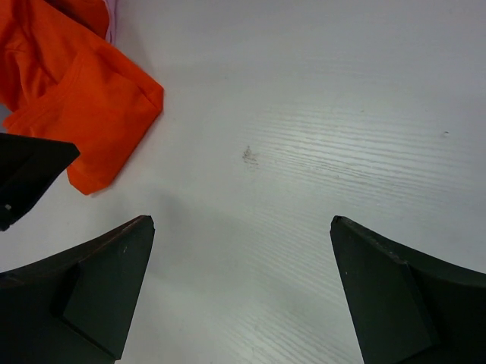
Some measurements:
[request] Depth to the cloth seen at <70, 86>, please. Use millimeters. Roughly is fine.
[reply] 365 mm or so.
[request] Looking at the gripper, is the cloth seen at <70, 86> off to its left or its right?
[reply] From what I can see, left.
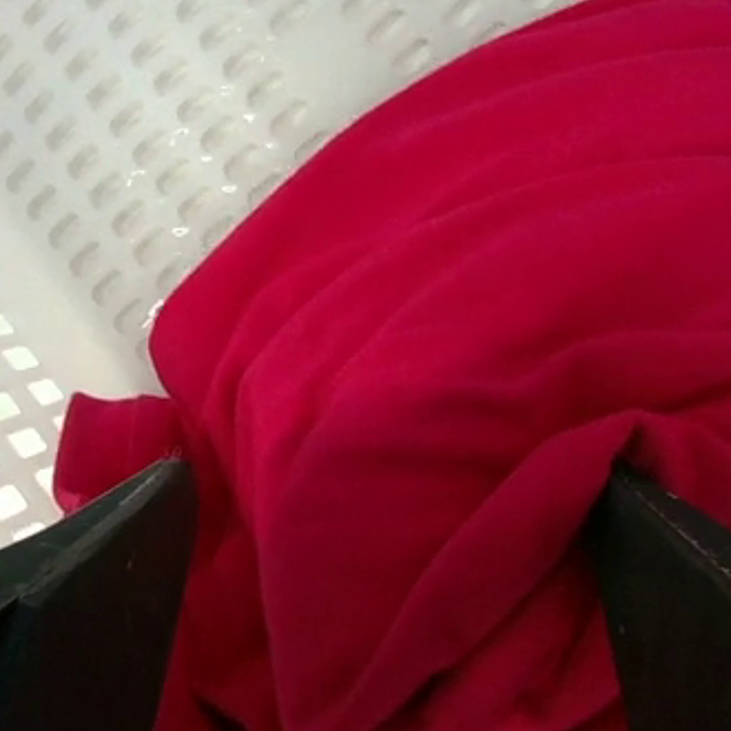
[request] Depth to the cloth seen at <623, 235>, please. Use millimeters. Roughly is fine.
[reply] 137 mm or so.
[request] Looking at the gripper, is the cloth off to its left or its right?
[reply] From what I can see, right.
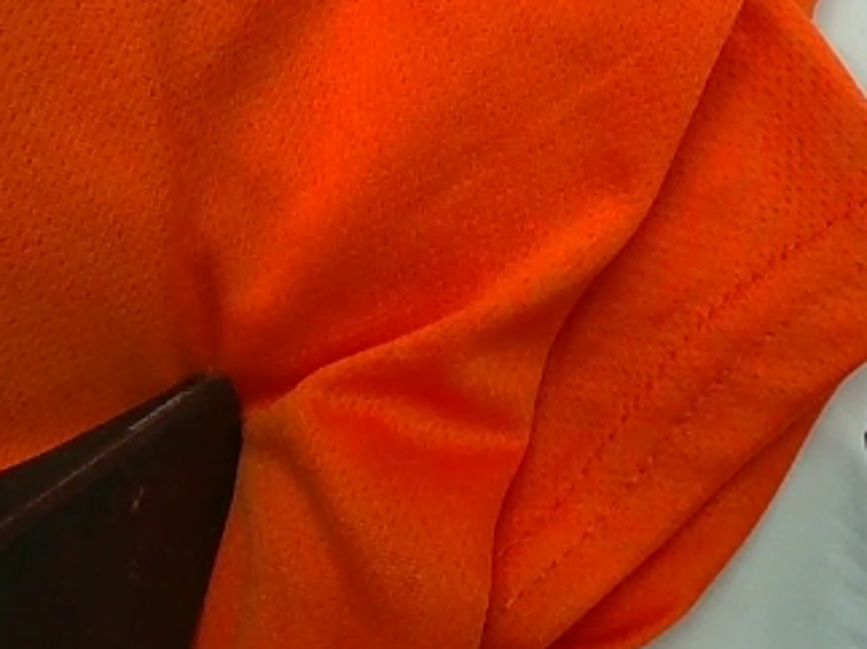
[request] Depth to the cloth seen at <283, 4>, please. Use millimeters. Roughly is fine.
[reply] 128 mm or so.
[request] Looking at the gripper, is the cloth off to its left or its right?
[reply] From what I can see, left.
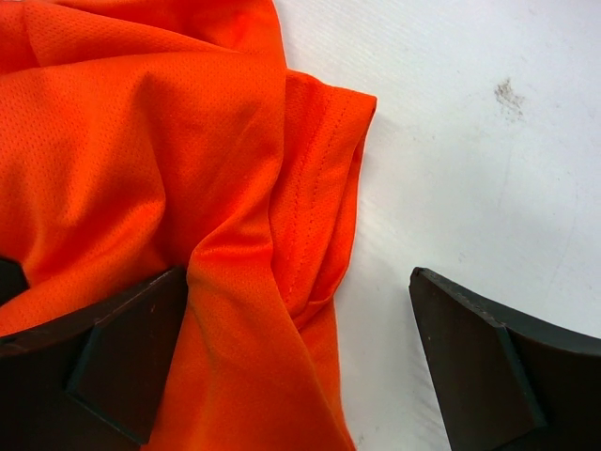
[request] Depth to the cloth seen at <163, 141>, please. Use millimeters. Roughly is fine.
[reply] 124 mm or so.
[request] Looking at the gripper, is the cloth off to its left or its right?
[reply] From what I can see, left.
